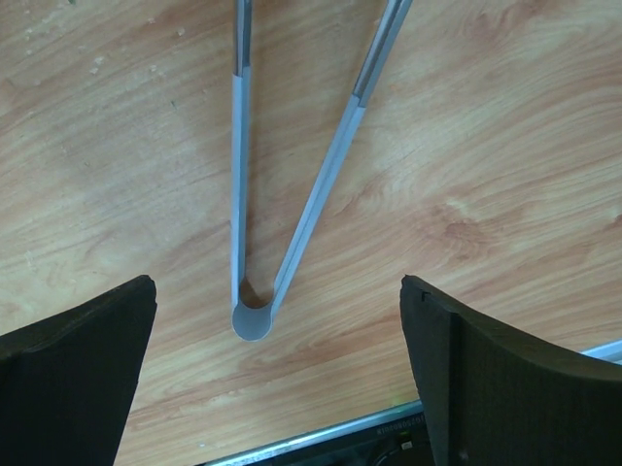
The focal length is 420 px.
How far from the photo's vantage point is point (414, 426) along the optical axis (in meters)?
0.281

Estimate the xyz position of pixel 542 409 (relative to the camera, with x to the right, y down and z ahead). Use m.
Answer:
(0.036, 0.027, 0.066)

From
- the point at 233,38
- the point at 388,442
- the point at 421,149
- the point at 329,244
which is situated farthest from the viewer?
the point at 388,442

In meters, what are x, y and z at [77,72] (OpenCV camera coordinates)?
(-0.099, -0.068, 0.171)

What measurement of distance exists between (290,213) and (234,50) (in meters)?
0.078

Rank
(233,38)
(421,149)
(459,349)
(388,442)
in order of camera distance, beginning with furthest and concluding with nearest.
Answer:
(388,442) > (421,149) > (233,38) > (459,349)

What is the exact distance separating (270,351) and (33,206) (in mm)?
150

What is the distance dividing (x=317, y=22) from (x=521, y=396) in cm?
15.0

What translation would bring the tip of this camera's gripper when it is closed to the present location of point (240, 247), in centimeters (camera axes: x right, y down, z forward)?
(-2.4, -1.2, 6.3)

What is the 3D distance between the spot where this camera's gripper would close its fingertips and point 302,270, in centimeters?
7.5

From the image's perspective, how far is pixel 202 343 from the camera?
0.246 m

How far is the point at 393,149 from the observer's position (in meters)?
0.193

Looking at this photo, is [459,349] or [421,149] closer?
[459,349]

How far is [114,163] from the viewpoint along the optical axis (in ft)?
0.626

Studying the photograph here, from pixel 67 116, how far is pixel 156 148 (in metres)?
0.040

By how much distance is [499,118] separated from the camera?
188 millimetres

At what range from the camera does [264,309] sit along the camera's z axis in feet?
0.766

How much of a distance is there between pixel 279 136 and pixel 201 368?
15.4cm

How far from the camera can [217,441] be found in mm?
290

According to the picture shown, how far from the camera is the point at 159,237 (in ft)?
0.690

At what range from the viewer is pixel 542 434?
66 millimetres

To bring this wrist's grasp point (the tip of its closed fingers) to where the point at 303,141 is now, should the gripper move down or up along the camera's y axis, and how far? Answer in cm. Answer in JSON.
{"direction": "up", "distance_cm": 6.0}

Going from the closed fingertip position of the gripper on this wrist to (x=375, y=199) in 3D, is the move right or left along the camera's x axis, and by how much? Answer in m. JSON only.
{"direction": "right", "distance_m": 0.043}

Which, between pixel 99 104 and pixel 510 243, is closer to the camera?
pixel 99 104

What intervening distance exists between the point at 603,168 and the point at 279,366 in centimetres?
20.1

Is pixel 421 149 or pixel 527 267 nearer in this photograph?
pixel 421 149

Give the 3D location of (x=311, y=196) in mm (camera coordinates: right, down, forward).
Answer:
(0, -18, 203)
